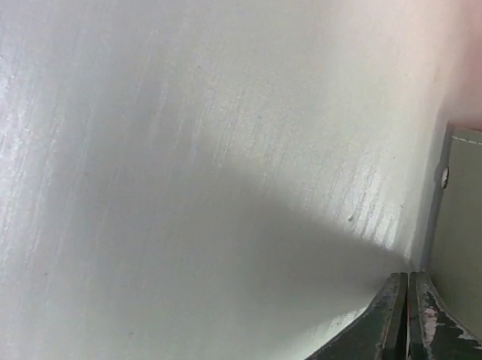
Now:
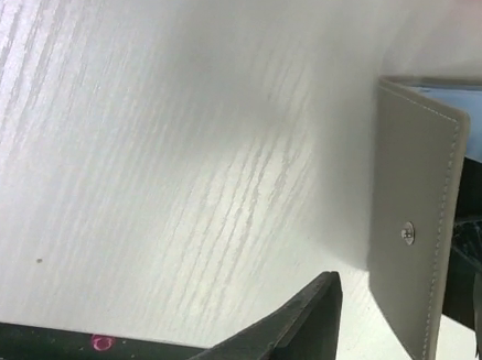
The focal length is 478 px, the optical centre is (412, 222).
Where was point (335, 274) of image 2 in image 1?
moved
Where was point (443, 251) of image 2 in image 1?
moved
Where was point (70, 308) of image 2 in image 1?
out of view
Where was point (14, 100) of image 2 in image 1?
out of view
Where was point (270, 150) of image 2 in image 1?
out of view
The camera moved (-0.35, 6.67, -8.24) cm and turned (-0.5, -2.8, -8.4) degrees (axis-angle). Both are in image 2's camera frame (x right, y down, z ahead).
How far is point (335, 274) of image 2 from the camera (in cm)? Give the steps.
Same point in image 1: it moved, so can't triangulate
Depth by eye ≈ 14.2 cm
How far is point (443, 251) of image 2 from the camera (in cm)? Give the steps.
Same point in image 1: it moved, so can't triangulate
Depth by eye ≈ 17.4 cm
